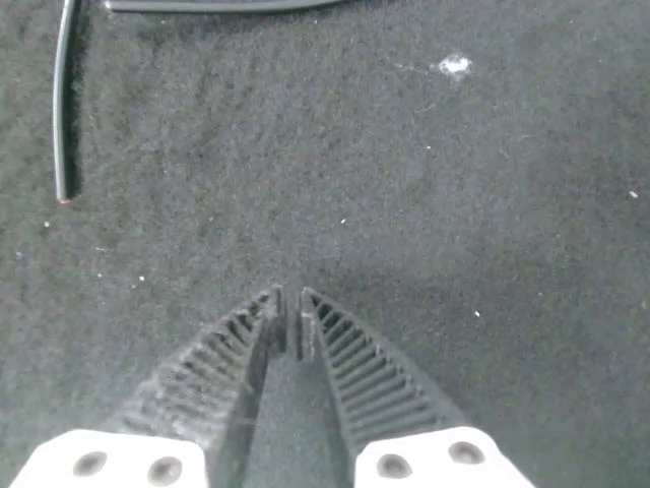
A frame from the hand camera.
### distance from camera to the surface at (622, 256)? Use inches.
5.2 in

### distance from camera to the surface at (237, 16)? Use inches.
5.3 in

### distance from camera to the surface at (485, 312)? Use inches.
5.1 in

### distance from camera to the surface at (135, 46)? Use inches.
5.3 in

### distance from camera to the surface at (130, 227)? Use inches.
5.2 in

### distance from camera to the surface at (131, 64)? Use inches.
5.3 in

